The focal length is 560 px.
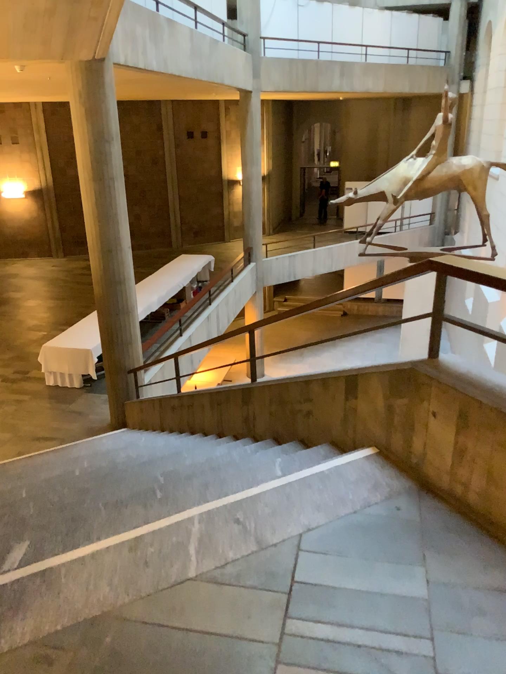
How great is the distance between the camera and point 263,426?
12.4ft

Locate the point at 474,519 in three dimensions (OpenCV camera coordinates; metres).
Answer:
(0.87, 0.74, 2.18)

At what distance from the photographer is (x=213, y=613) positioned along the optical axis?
1.79m

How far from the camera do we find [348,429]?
9.57 ft

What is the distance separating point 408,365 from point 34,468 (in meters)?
3.45

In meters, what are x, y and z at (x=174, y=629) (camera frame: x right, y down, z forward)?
(-0.24, 0.94, 1.74)

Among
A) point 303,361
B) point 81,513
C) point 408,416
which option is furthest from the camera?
point 303,361

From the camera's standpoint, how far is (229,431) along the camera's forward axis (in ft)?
13.9

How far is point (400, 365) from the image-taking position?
8.07ft

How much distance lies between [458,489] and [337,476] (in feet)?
1.69

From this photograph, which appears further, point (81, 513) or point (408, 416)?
point (81, 513)

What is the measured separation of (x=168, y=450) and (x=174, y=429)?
2.71 ft

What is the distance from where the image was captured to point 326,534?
7.07ft

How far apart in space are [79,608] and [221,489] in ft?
2.82

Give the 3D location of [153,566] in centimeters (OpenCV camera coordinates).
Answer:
(-36, 85, 201)

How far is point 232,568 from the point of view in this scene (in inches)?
78.5

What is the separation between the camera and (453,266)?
220 cm

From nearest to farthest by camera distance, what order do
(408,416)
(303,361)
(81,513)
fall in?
(408,416) < (81,513) < (303,361)

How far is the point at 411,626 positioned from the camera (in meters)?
1.73

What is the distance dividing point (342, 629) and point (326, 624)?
0.05 meters

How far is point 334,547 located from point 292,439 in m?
1.39

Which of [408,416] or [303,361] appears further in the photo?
[303,361]
